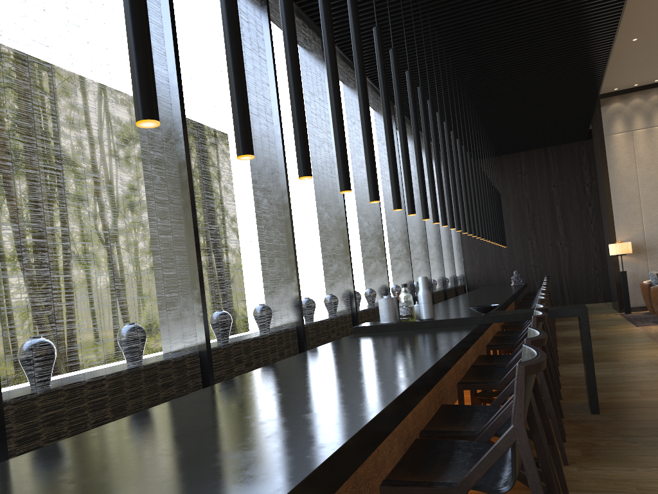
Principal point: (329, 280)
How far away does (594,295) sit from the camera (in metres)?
13.7

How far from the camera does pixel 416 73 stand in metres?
7.99

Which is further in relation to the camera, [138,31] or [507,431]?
[507,431]

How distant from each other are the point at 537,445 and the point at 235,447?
1.13 m

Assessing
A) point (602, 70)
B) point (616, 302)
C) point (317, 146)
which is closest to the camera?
point (317, 146)

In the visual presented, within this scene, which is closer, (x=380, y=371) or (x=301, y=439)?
(x=301, y=439)

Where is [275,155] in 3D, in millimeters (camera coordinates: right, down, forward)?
(-469, -1102, 5031)

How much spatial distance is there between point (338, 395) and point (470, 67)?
23.2 feet

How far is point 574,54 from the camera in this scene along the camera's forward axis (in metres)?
7.91

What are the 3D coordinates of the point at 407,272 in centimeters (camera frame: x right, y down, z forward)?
(127, -14, 924)

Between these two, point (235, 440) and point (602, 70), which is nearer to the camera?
point (235, 440)

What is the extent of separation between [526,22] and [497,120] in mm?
4385

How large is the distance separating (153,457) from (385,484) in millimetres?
712

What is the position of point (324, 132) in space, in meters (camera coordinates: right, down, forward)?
(-0.05, -1.64, 6.27)

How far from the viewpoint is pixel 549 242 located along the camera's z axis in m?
14.1

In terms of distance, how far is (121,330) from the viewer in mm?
3191

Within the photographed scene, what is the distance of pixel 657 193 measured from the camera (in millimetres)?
10568

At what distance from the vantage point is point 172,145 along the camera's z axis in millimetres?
3665

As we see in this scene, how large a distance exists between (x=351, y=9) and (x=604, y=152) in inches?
359

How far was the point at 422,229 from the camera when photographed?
10636 mm

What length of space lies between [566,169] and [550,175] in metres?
0.38

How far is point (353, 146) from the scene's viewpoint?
23.6 ft

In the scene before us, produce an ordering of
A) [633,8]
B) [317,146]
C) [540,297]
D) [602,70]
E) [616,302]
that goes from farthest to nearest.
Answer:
[616,302] > [602,70] > [633,8] > [317,146] > [540,297]
